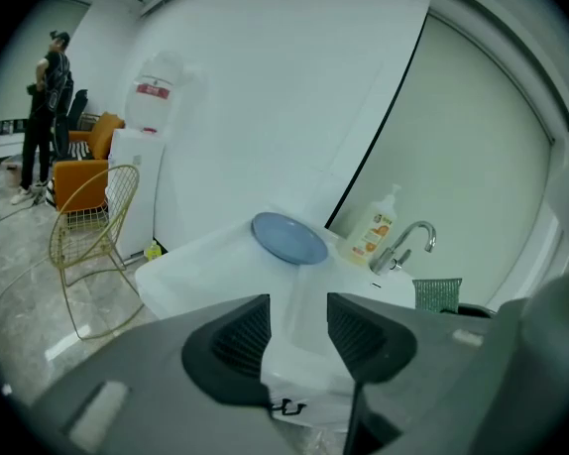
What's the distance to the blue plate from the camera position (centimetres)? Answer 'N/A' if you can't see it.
48.6cm
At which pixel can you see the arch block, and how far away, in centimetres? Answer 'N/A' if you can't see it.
N/A
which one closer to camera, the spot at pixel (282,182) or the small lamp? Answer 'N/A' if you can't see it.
N/A
